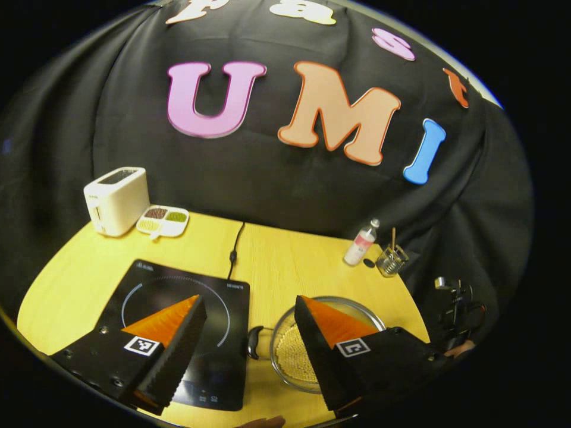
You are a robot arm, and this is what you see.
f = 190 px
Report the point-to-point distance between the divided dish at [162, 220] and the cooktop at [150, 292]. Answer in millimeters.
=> 316 millimetres.
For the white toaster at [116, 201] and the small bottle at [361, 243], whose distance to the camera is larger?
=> The small bottle.
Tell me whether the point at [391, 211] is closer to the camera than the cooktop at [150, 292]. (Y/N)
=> N.
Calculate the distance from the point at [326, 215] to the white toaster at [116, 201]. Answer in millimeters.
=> 662 millimetres.
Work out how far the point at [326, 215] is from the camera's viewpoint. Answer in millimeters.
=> 671 millimetres.
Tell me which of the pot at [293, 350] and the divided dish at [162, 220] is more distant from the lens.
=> The divided dish.
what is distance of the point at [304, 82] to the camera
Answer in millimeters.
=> 407 millimetres.
